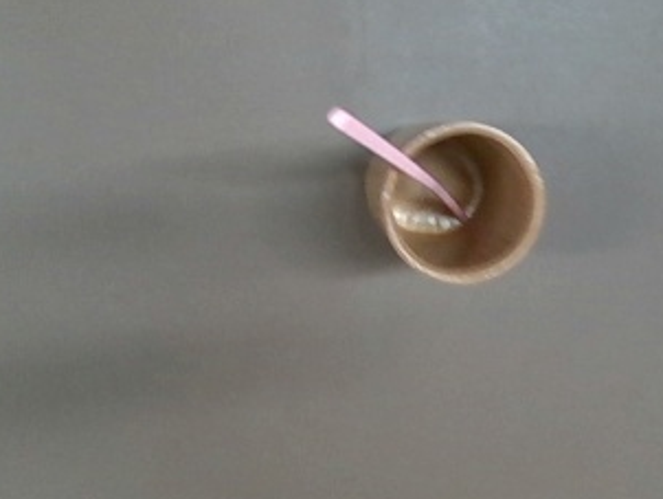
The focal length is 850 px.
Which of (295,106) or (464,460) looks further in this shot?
(464,460)

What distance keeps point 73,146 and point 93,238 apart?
5.8 centimetres

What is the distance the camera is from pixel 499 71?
52.7 centimetres

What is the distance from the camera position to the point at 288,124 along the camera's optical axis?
1.744 ft

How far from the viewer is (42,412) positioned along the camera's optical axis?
1.839 feet

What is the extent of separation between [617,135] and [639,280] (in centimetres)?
9.8

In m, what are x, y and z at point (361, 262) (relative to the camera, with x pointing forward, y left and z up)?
(0.547, -0.020, -0.008)

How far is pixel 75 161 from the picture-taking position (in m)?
0.534

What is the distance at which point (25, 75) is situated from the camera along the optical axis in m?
0.525

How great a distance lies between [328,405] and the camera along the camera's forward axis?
0.563m

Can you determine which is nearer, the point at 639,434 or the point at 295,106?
the point at 295,106

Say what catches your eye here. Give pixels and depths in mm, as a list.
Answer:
- chopstick (396, 161): 398 mm

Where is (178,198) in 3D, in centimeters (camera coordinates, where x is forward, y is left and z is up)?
(53.9, 9.4, 3.2)

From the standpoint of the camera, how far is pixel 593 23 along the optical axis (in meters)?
0.522

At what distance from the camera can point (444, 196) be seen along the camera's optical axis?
472 mm

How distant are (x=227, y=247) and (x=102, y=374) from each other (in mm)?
115

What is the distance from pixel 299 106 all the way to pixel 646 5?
9.00 inches
